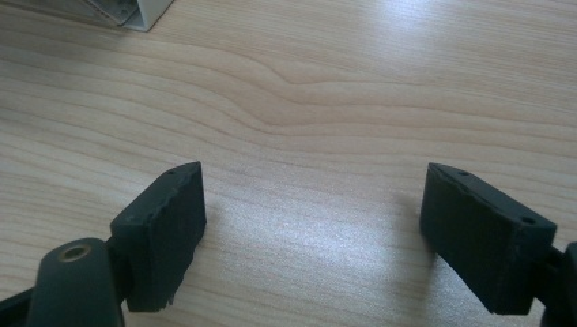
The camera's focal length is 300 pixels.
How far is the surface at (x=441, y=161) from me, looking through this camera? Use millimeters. Its depth is about 120 millimeters.
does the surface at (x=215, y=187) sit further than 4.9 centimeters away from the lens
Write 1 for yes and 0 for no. 1
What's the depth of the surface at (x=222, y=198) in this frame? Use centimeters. The depth is 11.2 centimeters.
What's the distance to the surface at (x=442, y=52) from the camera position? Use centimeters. 14.9 centimeters.
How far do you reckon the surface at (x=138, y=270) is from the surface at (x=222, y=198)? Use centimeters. Best guess: 5.1 centimeters.
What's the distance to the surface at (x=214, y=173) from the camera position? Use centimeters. Approximately 11.6 centimeters.
